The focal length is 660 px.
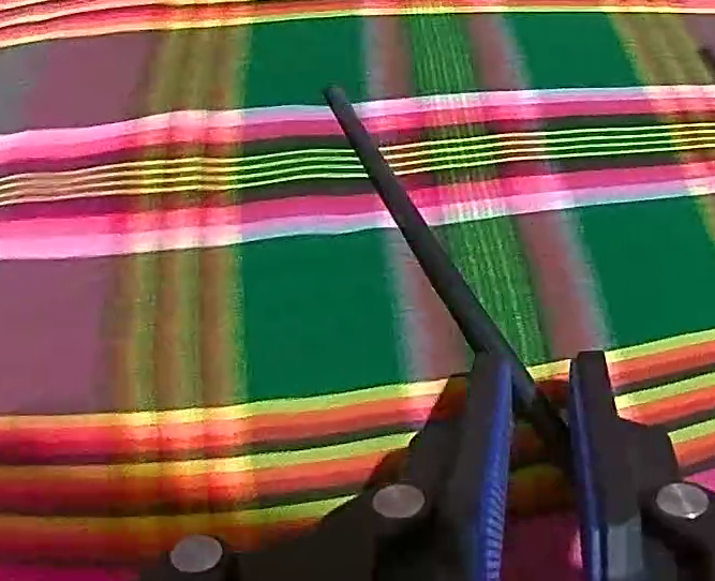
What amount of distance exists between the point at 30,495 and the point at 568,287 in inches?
4.97

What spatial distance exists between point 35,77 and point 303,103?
8.6 cm

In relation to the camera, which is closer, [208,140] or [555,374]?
[555,374]

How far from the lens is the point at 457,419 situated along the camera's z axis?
0.103 metres

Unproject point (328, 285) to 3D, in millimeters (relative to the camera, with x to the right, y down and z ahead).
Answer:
(-6, -1, 143)

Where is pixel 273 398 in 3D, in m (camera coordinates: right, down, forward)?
(-0.017, 0.022, 0.131)

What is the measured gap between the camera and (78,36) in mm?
181

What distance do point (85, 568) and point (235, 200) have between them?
0.088 metres

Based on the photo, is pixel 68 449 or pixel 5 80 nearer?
pixel 68 449

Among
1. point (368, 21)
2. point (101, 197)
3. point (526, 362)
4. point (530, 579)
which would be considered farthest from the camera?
point (368, 21)

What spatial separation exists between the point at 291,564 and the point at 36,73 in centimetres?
16.1

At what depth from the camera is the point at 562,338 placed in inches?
5.33

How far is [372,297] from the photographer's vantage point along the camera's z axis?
0.463 feet

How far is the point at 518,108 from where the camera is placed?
0.544ft

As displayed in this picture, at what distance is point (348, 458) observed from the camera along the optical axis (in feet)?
0.412

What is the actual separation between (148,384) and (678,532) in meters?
0.103

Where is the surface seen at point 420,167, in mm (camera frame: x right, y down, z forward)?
(15, -29, 157)

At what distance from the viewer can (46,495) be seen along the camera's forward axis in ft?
0.398

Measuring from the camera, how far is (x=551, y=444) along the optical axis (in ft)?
0.409

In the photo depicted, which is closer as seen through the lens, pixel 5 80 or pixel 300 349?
pixel 300 349

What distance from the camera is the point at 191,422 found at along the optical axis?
0.129 m

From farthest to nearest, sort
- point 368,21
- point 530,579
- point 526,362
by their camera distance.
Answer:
point 368,21 → point 526,362 → point 530,579

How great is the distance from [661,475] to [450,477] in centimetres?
3.0
